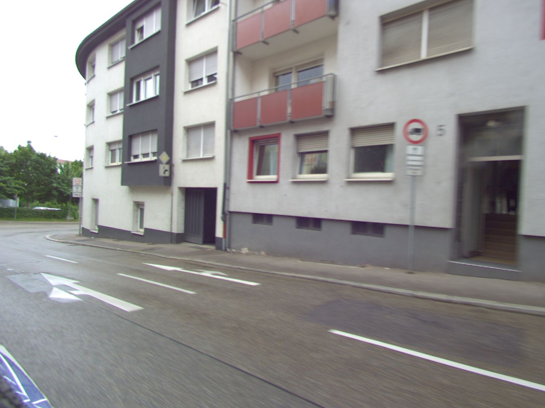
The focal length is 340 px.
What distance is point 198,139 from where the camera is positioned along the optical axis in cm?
1426

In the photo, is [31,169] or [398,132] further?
[31,169]

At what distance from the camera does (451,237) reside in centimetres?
746

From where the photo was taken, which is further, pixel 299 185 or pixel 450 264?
pixel 299 185

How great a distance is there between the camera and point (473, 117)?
735 centimetres

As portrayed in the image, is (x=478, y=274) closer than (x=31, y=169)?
Yes

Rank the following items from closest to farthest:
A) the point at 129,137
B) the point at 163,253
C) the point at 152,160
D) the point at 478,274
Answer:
the point at 478,274 < the point at 163,253 < the point at 152,160 < the point at 129,137

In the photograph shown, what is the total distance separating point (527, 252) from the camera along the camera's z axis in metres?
7.10

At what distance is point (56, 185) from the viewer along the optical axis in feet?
166

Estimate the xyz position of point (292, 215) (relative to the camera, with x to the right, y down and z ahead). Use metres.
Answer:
(0.62, 0.34, 10.50)

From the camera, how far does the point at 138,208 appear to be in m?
17.8

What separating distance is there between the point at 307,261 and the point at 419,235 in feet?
11.2

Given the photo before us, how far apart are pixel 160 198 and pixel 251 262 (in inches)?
263

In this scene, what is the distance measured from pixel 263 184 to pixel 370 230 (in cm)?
394

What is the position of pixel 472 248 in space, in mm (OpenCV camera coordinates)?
(4811, 1047, 8067)

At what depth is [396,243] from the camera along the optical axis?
8.27 m

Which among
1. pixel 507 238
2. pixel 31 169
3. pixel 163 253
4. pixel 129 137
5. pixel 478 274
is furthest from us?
pixel 31 169

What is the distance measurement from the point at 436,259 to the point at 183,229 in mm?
10708

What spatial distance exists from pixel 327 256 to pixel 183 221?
783 cm

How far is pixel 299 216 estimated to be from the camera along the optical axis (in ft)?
33.8

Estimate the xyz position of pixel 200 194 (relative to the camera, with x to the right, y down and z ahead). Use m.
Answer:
(-3.02, -0.39, 14.36)

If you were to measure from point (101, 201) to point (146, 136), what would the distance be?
255 inches

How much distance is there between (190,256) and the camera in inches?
502
